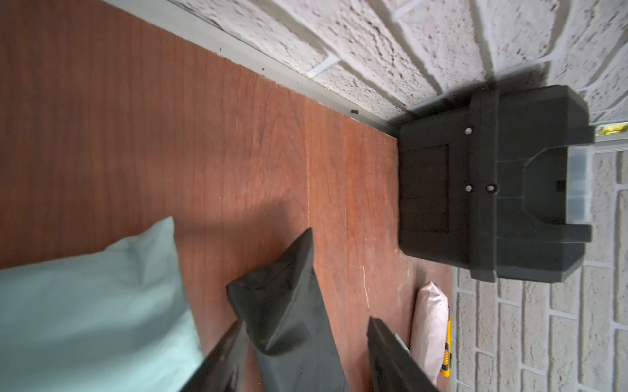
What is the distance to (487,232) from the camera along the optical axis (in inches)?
9.71

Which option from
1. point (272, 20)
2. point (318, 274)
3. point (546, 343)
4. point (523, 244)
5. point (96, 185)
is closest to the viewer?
point (96, 185)

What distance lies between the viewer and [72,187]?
0.090 m

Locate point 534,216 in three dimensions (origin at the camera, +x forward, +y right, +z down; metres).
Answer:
(0.228, 0.234, 0.014)

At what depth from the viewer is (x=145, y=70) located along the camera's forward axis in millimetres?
109

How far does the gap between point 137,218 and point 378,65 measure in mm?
224

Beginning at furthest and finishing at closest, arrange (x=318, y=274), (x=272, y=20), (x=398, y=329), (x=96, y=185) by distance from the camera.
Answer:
(x=398, y=329) > (x=318, y=274) > (x=272, y=20) > (x=96, y=185)

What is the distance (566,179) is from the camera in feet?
0.707

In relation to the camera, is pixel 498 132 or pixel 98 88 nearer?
pixel 98 88

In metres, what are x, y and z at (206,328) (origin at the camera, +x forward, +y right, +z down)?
(0.126, -0.059, 0.068)

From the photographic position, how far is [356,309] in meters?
0.246

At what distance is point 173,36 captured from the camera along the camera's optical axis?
11.9 cm

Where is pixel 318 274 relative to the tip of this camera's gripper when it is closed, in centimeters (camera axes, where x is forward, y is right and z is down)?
(10.2, 0.8, 1.0)

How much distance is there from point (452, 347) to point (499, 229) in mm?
599

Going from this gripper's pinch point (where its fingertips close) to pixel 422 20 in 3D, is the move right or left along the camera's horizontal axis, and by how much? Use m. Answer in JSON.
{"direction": "right", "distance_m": 0.084}

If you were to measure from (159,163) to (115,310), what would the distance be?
6.4 centimetres

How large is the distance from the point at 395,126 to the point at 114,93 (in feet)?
1.126

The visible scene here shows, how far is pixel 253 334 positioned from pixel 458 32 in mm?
257

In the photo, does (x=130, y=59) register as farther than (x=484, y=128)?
No

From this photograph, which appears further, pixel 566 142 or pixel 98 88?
pixel 566 142

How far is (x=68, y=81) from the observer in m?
0.091

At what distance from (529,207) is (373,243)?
0.164 meters

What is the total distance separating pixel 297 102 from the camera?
0.602ft

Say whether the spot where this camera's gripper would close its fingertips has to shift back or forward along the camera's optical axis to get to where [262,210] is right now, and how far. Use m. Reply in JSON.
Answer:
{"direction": "forward", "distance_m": 0.061}

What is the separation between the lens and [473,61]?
0.706ft

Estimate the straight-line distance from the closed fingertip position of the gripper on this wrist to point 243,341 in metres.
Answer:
0.027

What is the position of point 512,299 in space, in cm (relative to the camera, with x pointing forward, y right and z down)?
(56.1, 52.0, 23.1)
